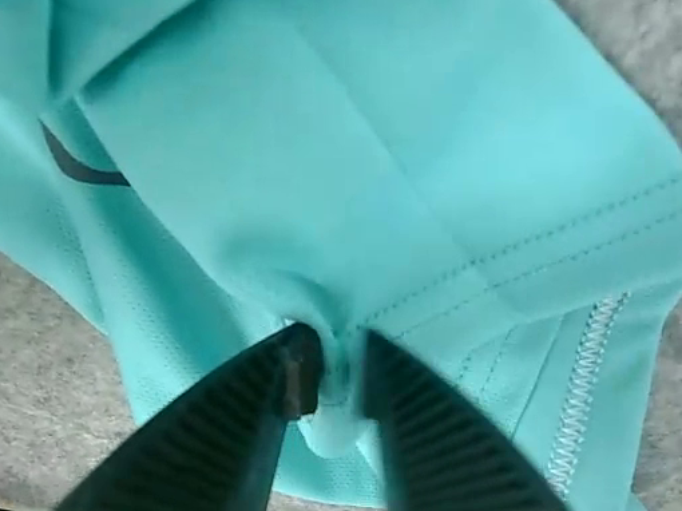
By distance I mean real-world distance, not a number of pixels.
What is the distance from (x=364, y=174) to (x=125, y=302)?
0.204 feet

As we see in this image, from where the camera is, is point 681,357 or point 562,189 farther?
point 681,357

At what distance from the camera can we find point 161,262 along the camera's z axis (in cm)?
13.9

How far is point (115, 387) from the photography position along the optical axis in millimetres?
193

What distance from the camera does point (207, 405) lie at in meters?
0.099

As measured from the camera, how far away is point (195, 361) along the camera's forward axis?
0.145 metres

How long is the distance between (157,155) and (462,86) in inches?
2.44

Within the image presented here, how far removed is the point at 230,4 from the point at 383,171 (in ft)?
0.142

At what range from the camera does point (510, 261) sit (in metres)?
0.133

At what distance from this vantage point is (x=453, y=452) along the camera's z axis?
9.2cm

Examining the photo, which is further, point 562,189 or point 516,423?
point 516,423

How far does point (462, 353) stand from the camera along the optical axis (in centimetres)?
14.3

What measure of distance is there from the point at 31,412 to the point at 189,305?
3.97 inches

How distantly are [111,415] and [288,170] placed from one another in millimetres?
123

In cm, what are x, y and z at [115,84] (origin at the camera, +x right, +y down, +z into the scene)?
(-4.4, -3.3, 11.9)

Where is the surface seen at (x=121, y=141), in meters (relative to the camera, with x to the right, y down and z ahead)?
(-0.044, -0.023, 0.122)

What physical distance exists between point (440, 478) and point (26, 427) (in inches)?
6.92

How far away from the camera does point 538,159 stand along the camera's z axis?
12.2 cm

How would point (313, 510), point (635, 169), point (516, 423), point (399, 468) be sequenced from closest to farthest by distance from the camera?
point (399, 468), point (635, 169), point (516, 423), point (313, 510)

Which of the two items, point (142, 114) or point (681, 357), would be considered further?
point (681, 357)

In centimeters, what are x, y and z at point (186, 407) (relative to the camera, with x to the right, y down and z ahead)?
(-2.5, 2.4, 9.8)

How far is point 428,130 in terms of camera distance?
4.76 inches

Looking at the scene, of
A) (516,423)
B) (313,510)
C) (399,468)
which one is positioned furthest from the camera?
(313,510)
